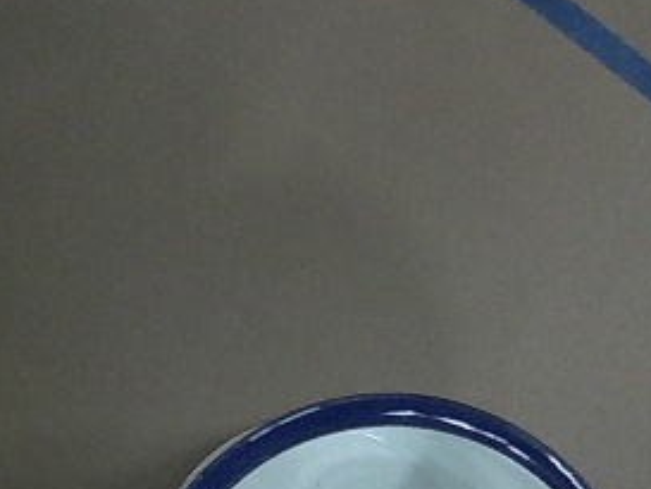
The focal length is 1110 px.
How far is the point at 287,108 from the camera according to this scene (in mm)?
331

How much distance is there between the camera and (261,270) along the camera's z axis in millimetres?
323

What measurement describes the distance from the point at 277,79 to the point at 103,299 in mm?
82

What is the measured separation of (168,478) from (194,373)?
0.031 metres

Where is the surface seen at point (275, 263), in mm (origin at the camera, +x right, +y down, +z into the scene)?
(-15, 6, 324)

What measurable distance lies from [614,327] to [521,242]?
37 mm

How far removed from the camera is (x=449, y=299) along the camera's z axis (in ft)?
1.084

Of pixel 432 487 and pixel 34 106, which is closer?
pixel 432 487

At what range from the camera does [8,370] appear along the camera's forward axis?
0.309 metres

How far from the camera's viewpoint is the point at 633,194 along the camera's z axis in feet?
1.123

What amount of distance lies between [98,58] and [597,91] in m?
0.146

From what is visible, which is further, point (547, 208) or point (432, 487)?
point (547, 208)

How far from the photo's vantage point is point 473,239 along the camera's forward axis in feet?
1.094

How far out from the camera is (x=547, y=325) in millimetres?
334

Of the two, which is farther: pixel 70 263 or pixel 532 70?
pixel 532 70

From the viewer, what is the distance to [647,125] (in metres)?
0.346

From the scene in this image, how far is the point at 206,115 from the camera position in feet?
1.072

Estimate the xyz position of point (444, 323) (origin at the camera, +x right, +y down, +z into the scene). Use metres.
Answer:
(0.034, 0.023, 0.329)

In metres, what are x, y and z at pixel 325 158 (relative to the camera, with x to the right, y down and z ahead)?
(0.000, -0.025, 0.330)

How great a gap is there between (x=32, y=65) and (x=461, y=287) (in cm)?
14.1

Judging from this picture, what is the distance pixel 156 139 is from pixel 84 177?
2.4cm
